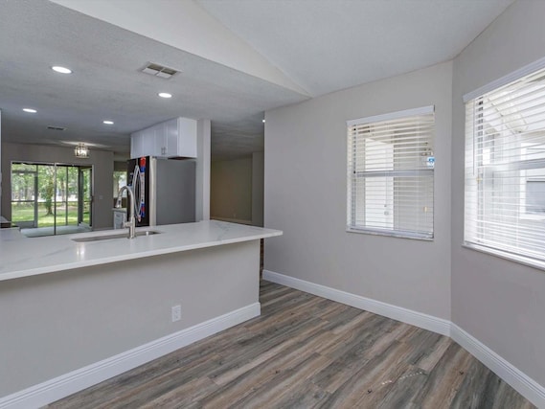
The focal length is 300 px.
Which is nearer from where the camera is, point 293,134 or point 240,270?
point 240,270

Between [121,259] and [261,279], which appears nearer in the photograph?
[121,259]

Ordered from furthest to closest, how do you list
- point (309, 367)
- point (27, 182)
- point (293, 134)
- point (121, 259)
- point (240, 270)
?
1. point (27, 182)
2. point (293, 134)
3. point (240, 270)
4. point (309, 367)
5. point (121, 259)

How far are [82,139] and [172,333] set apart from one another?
5648 millimetres

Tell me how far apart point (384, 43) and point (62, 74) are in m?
2.84

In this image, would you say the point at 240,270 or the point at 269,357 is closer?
the point at 269,357

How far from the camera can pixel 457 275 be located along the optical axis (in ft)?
8.21

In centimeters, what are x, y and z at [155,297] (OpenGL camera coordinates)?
(-88, -70, -233)

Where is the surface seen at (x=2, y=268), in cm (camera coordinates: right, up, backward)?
(-127, -30, -148)

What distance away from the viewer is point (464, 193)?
240 centimetres

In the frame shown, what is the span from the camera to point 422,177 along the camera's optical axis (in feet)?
9.13

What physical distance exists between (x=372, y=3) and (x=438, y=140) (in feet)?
4.13

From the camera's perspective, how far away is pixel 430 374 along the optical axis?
2067mm

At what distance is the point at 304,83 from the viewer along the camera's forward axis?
3.28m

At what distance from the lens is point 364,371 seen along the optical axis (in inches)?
83.1

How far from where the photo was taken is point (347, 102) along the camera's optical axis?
3291mm

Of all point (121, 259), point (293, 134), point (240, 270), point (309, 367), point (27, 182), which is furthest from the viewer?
point (27, 182)

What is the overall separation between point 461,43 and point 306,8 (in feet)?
4.09

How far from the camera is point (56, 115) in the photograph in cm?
440

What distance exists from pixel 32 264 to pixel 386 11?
2.70m

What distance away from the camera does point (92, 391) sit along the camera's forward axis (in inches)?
75.7

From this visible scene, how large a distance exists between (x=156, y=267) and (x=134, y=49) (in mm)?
1633

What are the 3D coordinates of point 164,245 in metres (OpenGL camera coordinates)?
(-0.74, -0.28, -2.10)
